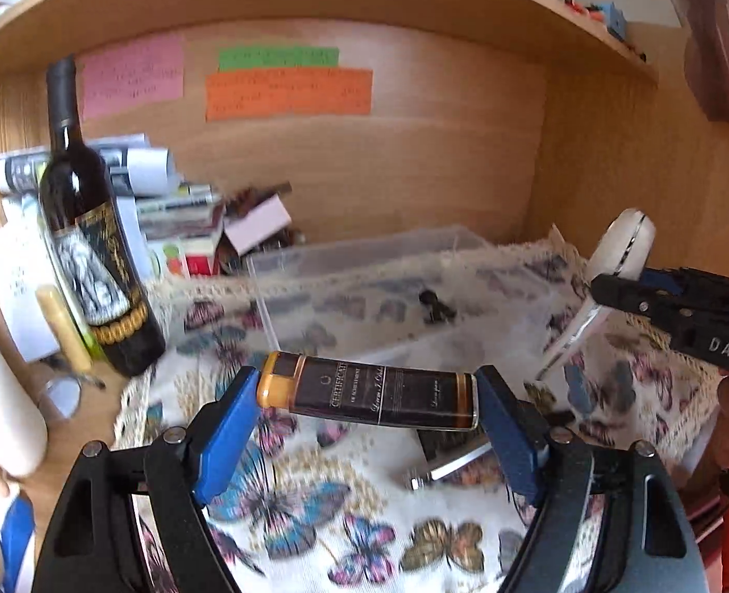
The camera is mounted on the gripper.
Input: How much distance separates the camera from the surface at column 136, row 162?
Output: 209 mm.
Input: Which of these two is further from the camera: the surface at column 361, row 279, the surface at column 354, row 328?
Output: The surface at column 361, row 279.
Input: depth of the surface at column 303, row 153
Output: 371 mm.
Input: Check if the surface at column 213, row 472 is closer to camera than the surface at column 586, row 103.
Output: Yes.
